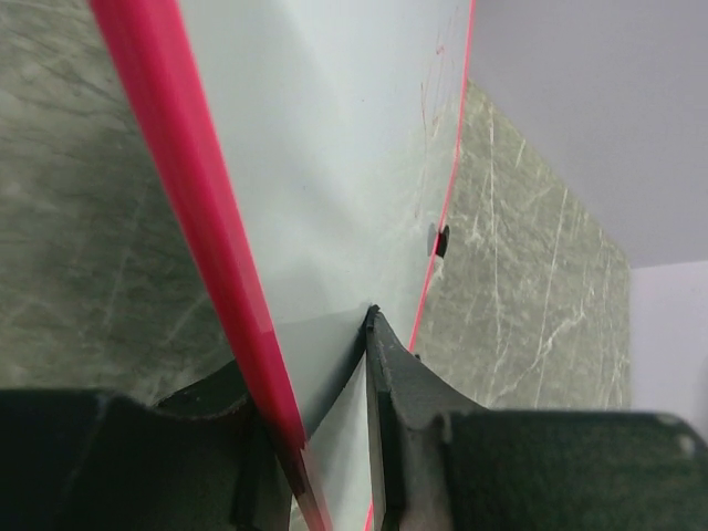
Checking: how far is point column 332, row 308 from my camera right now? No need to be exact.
11 centimeters
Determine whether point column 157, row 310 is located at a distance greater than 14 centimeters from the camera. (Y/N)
Y
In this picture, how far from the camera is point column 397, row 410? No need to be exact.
7 centimeters
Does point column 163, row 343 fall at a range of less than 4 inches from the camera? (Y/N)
N
